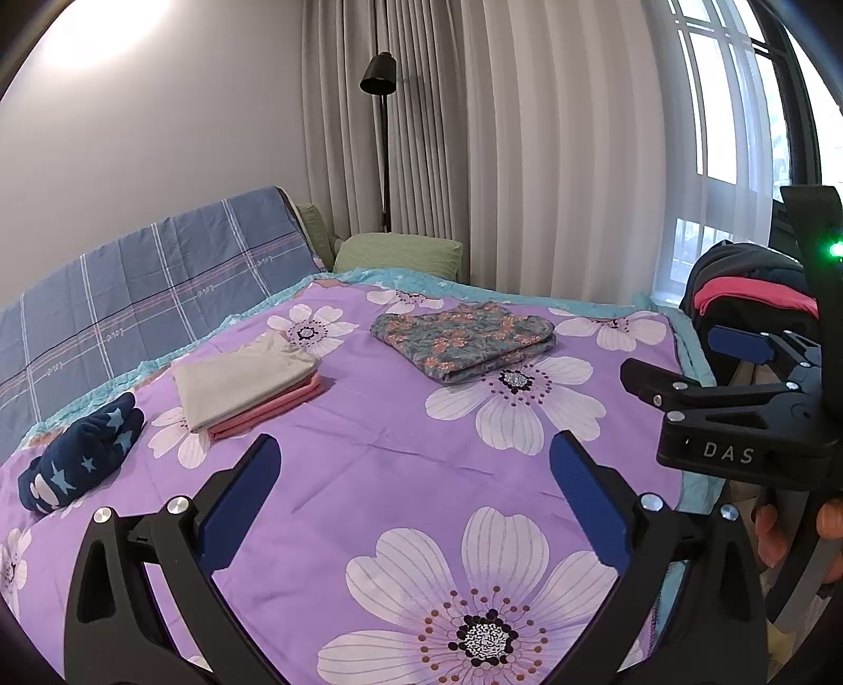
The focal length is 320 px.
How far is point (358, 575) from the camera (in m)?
0.220
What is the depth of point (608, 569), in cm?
19.5
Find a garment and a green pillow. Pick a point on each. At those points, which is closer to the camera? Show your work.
Garment: at (454, 345), depth ≈ 46.7 cm
Green pillow: at (370, 251), depth ≈ 119.4 cm
Compare the depths: 46.7 < 119.4
Closer to the camera: garment
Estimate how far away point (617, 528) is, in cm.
6.0
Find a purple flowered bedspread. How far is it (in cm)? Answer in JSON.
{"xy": [417, 543], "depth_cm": 24.9}
